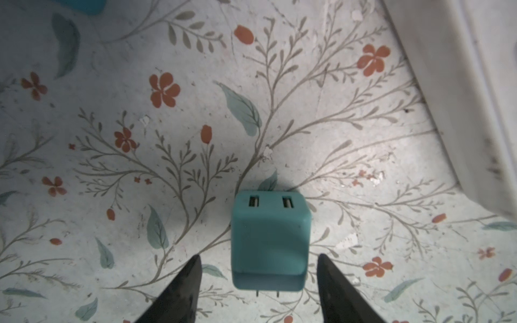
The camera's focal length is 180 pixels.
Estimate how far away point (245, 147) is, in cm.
10.2
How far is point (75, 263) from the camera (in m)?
0.131
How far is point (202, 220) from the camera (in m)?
0.117
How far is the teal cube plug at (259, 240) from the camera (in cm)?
8.5
